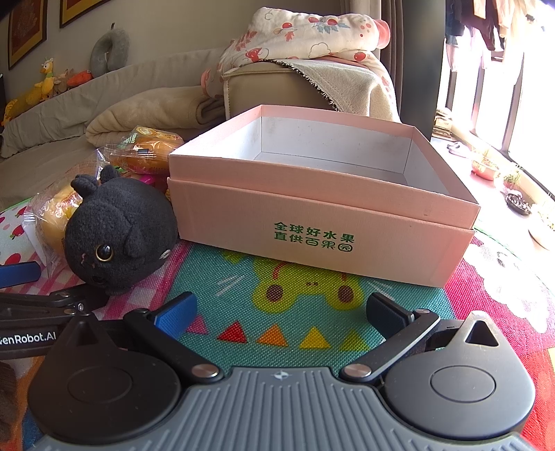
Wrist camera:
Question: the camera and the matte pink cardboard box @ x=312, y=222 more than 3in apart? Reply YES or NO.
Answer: YES

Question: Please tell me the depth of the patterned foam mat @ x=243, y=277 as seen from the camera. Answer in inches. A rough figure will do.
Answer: Around 7in

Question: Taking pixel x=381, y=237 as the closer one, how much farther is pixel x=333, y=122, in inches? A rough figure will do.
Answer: Around 6in

